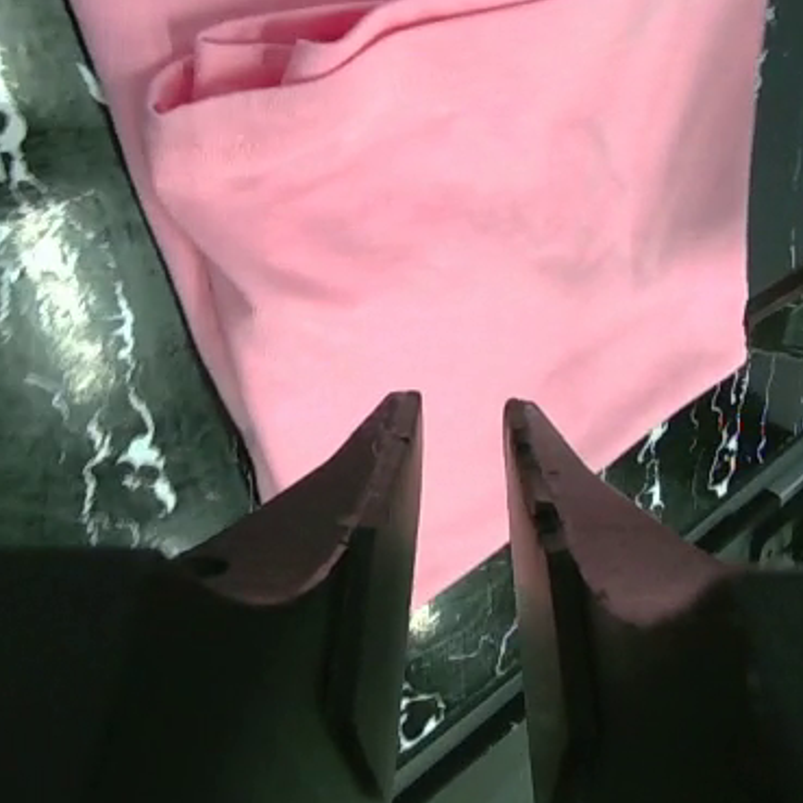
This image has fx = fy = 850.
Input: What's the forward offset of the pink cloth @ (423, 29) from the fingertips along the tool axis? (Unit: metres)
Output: ~0.102 m.
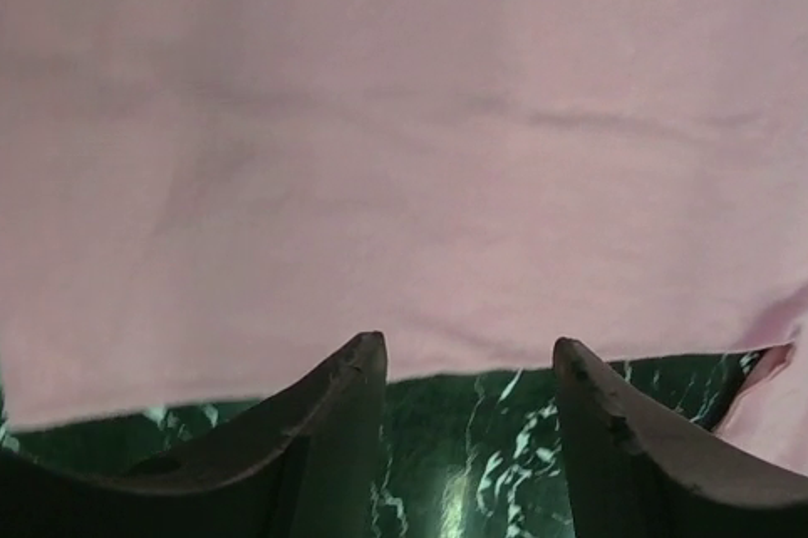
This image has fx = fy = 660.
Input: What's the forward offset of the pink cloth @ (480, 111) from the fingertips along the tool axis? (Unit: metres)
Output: ~0.142 m.
